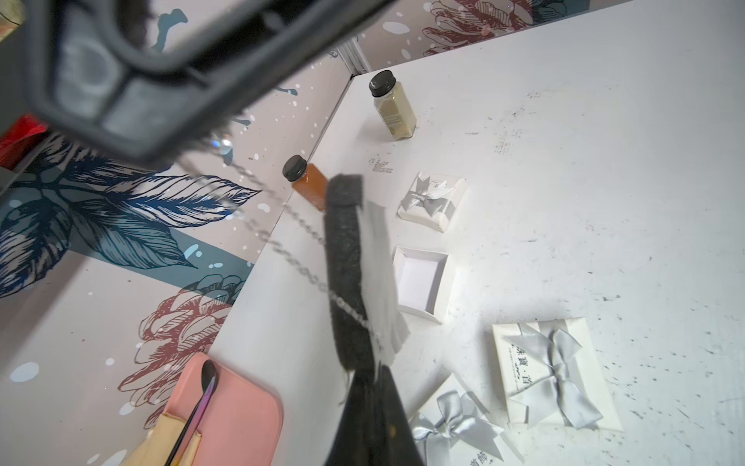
Question: answer left or right: which way must the bow-topped white box located at 557,392 move to be horizontally centred in the image?
Answer: Left

Question: Would you say the bottle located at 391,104 is closer to the viewer than the bow-topped white box located at 557,392, or farther from the viewer?
Answer: Farther

Question: Compared with 2 centimetres, is the bottle narrower? Yes or no?
Answer: No

Question: The bow-topped white box located at 557,392 stays where it is. Does the bottle need to be moved left or right to reach it?
Answer: Right

Question: Tell me whether the bottle needs to go down or up in the image to reach the bow-topped white box located at 557,392.
Answer: Down

